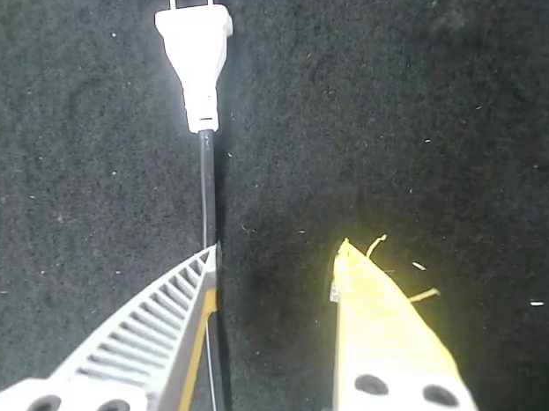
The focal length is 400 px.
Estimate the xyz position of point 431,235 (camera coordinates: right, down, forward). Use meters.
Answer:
(0.052, 0.010, 0.137)

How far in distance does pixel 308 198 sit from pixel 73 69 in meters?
0.10

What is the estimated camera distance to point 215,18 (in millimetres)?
131

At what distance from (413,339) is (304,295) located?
2.05 inches

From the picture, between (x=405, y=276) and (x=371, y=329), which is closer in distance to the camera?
(x=371, y=329)

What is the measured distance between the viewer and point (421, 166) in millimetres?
138

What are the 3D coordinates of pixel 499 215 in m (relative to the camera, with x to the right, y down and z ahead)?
(0.074, 0.003, 0.136)

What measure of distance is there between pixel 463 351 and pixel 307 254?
0.06 metres

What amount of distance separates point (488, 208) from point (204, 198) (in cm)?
9.5

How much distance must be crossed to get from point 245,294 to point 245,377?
1.10 inches

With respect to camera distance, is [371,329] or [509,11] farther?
[509,11]

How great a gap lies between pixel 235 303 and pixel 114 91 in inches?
3.41

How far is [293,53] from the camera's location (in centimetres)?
14.0

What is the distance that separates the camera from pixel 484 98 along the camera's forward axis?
5.45 inches

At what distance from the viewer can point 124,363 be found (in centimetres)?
7.7

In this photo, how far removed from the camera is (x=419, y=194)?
0.452ft

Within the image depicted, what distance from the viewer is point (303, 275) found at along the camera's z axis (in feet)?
0.45

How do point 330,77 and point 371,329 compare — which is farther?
point 330,77

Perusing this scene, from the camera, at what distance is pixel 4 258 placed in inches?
5.60

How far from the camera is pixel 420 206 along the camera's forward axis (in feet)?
0.45

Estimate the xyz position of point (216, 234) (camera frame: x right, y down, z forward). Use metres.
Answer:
(-0.020, 0.010, 0.140)
